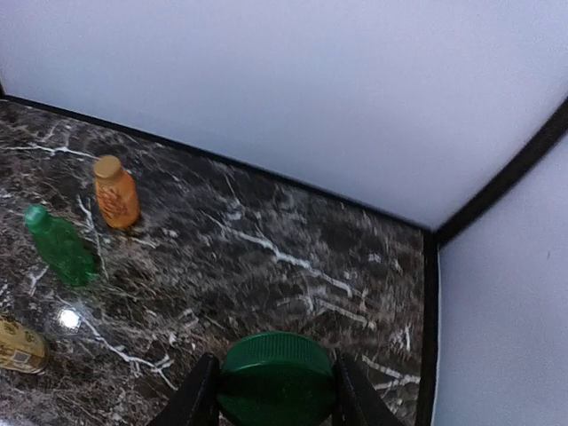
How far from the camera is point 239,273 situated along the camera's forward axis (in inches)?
17.69

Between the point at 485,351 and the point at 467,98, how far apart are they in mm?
398

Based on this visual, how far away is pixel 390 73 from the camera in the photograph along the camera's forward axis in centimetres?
37.9

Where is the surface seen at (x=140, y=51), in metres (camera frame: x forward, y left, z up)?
(0.432, 0.230, 0.275)

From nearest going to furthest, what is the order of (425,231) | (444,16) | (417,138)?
(444,16)
(417,138)
(425,231)

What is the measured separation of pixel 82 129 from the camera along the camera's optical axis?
1.750 feet

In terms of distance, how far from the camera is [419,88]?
0.384 m

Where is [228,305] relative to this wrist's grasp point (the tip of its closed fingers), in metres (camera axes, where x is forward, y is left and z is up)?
(0.325, 0.068, -0.080)

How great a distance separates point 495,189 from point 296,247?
15.13 inches

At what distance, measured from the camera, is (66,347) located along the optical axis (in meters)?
0.322

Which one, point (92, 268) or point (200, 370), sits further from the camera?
point (92, 268)

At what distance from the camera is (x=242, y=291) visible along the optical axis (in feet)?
1.428

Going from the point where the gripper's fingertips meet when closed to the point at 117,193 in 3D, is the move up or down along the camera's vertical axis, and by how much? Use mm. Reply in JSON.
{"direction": "up", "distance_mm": 79}

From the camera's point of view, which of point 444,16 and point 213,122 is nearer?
point 444,16

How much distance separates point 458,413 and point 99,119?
2.940 ft

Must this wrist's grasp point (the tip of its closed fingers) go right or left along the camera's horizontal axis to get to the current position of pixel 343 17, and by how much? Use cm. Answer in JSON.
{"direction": "right", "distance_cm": 8.8}

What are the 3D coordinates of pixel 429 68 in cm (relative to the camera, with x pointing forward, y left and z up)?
(35.6, -21.5, 20.3)

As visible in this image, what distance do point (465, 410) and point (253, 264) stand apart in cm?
43.1

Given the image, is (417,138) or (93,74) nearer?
(417,138)

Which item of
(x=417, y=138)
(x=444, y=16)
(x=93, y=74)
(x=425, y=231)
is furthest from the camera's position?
(x=425, y=231)

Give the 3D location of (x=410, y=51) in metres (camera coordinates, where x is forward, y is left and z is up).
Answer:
(0.344, -0.183, 0.220)

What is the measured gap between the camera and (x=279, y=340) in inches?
3.45

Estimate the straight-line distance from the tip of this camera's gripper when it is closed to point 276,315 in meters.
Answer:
0.346

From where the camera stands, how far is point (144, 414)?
0.306m

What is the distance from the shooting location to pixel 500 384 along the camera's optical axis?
31.4 centimetres

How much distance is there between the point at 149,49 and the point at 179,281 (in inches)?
14.95

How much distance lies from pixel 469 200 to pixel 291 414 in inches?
23.01
